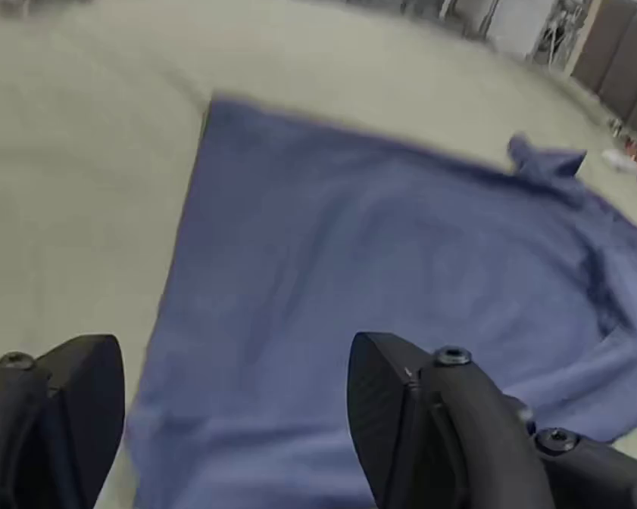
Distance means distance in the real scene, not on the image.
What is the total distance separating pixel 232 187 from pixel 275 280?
0.355ft

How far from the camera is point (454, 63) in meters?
0.95

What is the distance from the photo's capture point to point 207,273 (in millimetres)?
315

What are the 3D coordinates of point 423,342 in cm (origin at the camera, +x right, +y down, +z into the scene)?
(8.5, 7.3, 34.1)

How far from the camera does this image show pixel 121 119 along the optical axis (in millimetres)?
402

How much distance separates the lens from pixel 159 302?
285 mm

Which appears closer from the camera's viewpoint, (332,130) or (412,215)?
(412,215)

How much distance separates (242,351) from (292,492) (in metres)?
0.10

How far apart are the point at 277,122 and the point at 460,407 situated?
1.494 feet

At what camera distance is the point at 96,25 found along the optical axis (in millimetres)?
542

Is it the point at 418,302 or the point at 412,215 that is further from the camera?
the point at 412,215

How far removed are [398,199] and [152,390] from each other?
12.57 inches

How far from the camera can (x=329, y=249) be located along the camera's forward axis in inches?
14.79

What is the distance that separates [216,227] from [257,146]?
13.5 cm

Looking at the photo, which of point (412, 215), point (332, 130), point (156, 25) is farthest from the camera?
point (156, 25)

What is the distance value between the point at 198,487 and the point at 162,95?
16.58 inches

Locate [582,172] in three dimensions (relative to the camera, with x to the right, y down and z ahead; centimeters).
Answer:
(51.3, -12.4, 73.2)

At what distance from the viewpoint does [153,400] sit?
0.780 feet

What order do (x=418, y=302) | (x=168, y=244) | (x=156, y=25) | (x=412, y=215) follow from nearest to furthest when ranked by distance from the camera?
(x=168, y=244) < (x=418, y=302) < (x=412, y=215) < (x=156, y=25)

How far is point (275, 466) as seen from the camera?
0.24 m

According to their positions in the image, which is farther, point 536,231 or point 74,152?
point 536,231

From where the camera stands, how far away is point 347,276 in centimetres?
36.2

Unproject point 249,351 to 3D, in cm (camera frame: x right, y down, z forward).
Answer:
(-4.4, 6.6, 28.5)
